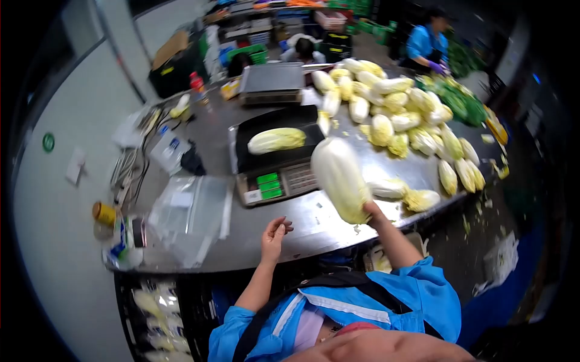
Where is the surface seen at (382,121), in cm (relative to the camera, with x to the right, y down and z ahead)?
(41.6, -26.4, 80.7)

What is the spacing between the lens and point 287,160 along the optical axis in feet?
2.340

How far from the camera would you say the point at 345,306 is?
7.98 inches

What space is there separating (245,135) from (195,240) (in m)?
0.481

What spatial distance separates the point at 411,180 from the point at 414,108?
0.379 meters

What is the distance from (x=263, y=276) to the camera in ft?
1.271

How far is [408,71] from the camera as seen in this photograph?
139.8 cm

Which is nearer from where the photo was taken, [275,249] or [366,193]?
[366,193]

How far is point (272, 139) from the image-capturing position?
2.058 feet

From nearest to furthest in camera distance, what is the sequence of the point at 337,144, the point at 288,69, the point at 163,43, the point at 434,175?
the point at 337,144 < the point at 434,175 < the point at 288,69 < the point at 163,43

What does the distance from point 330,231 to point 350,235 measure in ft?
0.252

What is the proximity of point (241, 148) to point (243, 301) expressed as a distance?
537mm

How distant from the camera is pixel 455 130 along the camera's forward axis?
974mm

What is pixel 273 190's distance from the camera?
26.92 inches

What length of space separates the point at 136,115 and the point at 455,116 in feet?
7.975

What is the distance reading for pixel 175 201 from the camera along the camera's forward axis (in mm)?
687

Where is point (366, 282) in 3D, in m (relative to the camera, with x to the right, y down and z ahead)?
(0.128, 0.197, 0.283)

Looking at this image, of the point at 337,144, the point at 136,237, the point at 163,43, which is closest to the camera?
the point at 337,144

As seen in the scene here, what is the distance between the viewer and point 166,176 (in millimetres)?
767

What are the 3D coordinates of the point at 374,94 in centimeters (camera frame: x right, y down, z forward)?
(42.2, -44.1, 87.7)

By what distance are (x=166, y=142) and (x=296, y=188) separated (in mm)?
807

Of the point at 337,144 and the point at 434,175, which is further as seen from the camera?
the point at 434,175

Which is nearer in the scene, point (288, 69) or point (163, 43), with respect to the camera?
point (288, 69)
